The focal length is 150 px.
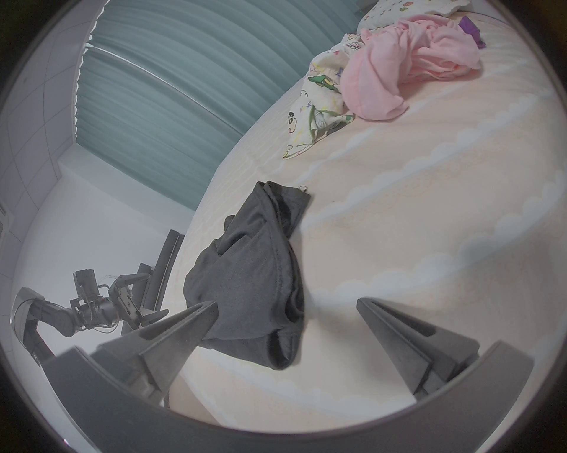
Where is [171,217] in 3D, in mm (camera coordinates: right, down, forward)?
(-1750, -143, 2075)

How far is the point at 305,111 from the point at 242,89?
140.5cm

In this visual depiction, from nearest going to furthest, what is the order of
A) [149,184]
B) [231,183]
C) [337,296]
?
[337,296] < [231,183] < [149,184]

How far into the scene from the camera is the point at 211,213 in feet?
1.76

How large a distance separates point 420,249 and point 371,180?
0.238ft

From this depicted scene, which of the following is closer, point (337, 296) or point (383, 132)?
point (337, 296)

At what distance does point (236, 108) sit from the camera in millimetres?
1199

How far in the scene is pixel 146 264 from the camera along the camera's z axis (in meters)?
1.66

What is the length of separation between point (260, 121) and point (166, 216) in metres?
2.09

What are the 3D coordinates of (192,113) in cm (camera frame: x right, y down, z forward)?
(-91.5, -115.0, 118.0)

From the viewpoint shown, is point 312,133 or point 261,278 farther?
point 312,133

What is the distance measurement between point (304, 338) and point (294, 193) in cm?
14.3

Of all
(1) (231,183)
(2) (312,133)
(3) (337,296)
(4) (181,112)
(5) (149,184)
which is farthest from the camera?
(5) (149,184)

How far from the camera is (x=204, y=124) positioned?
4.258ft

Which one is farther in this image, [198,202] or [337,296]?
[198,202]

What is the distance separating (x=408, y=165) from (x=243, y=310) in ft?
0.67

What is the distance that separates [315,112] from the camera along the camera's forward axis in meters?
0.19

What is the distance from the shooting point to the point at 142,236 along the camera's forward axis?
1706 mm

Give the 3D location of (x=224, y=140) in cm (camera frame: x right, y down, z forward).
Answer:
(-64.0, -93.9, 147.4)

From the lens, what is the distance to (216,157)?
1.65 meters

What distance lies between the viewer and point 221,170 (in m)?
1.00

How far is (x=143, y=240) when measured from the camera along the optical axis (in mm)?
1701

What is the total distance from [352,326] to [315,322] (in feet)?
0.10
